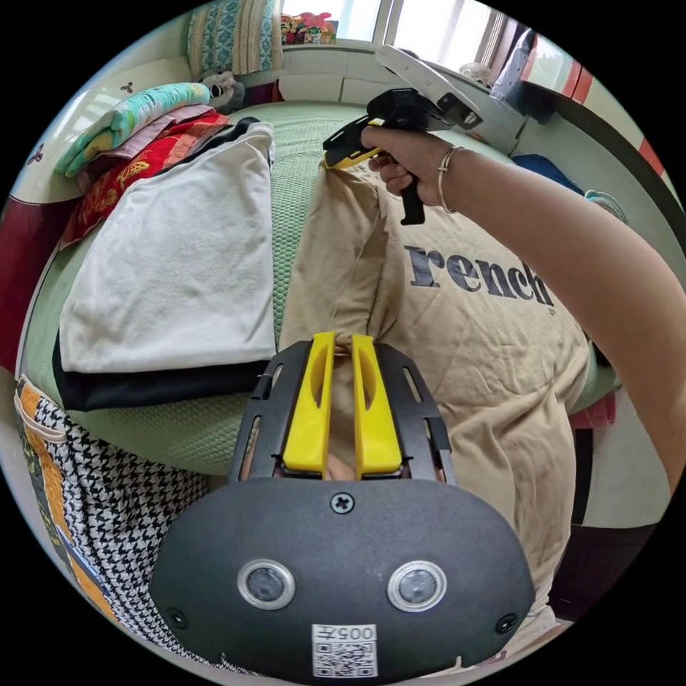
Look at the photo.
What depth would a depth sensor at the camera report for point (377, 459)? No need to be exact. It's roughly 6 centimeters from the lens.
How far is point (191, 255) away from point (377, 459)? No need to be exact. roughly 23 centimeters
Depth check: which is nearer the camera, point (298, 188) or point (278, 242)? Point (278, 242), I think.
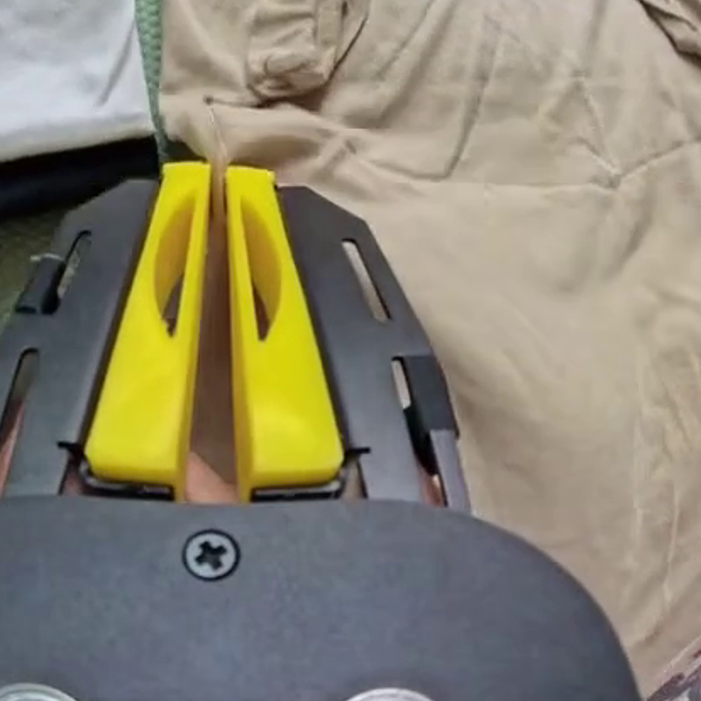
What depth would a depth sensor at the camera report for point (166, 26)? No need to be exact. It's roughly 20 centimeters from the lens.
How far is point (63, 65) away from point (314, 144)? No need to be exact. roughly 14 centimeters
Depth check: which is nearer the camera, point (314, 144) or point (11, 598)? Point (11, 598), I think.
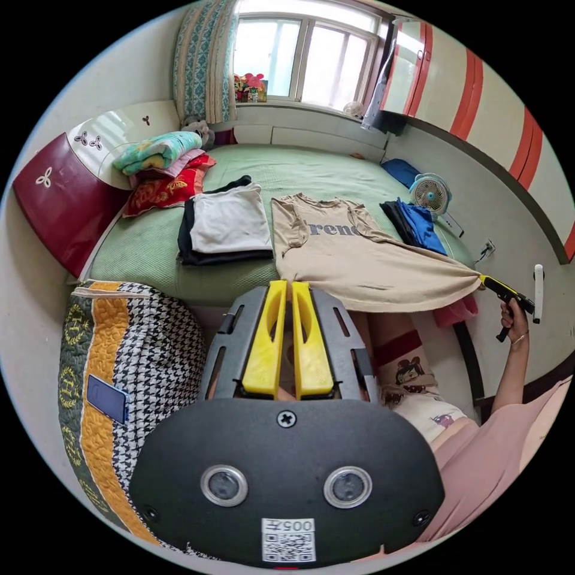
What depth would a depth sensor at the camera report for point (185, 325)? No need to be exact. It's roughly 57 centimeters from the lens.
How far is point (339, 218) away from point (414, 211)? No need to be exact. roughly 47 centimeters
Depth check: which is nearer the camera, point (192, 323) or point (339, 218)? Point (192, 323), I think.
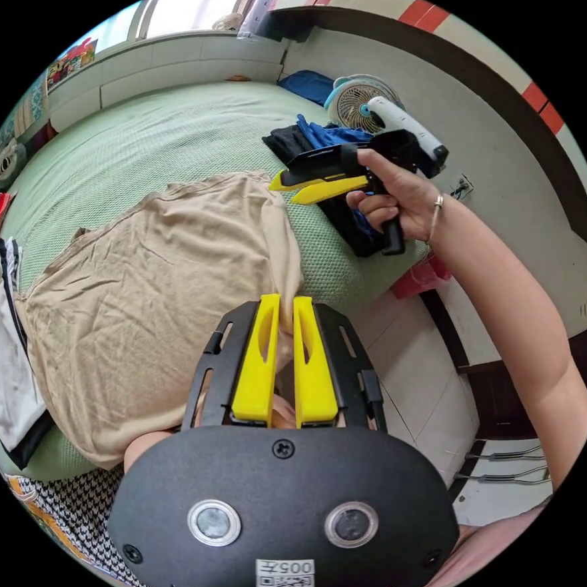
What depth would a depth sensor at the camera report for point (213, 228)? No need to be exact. It's roughly 29 centimeters from the lens.
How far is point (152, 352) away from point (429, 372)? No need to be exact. roughly 145 centimeters
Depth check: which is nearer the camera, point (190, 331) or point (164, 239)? Point (190, 331), I think.
